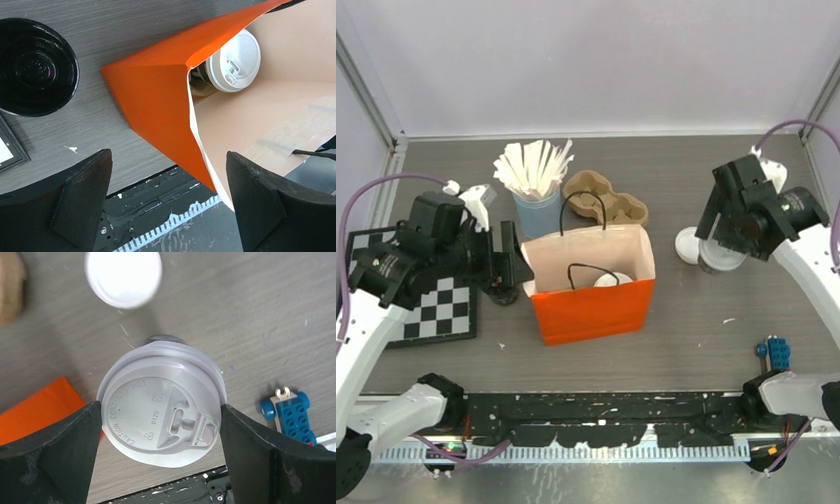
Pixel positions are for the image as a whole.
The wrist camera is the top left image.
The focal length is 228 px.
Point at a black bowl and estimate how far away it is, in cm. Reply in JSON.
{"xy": [23, 65], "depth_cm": 28.1}
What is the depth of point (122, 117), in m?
0.376
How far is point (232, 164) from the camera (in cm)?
13.4
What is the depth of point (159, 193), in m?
0.436
